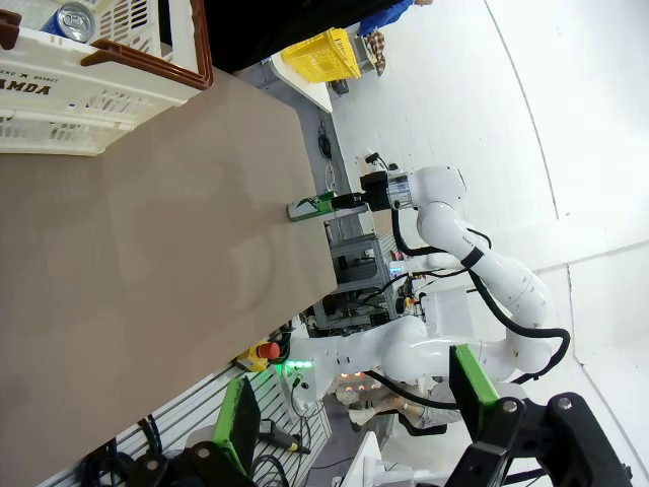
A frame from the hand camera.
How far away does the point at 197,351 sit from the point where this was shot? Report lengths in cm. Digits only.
52.6

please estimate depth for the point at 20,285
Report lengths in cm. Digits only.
28.3

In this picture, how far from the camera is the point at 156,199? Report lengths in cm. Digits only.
50.8

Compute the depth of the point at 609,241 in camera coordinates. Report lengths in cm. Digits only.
332.2

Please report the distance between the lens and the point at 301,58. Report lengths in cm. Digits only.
113.8

